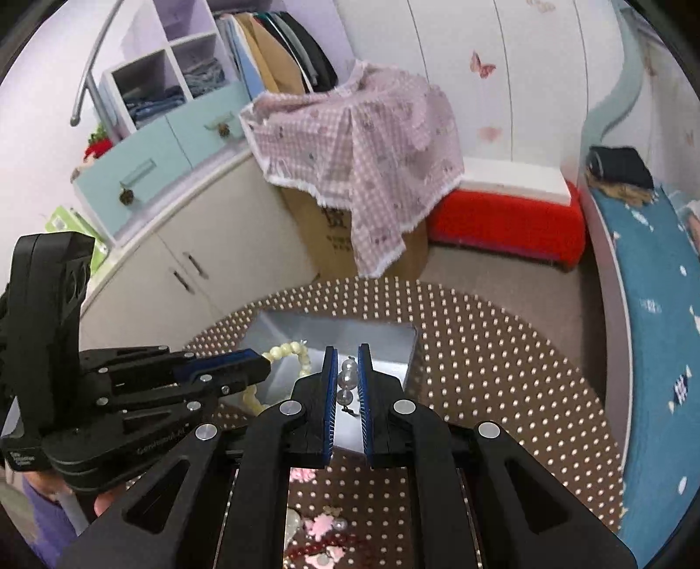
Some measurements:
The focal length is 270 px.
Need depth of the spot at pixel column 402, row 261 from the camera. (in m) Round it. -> 1.10m.
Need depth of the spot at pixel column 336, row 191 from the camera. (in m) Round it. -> 0.77m.
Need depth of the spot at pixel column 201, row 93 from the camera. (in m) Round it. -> 0.73m.
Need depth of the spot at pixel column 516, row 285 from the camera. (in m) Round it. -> 1.05m.
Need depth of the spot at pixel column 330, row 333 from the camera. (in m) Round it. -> 0.23m.
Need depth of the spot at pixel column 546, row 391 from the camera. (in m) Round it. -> 0.17m.
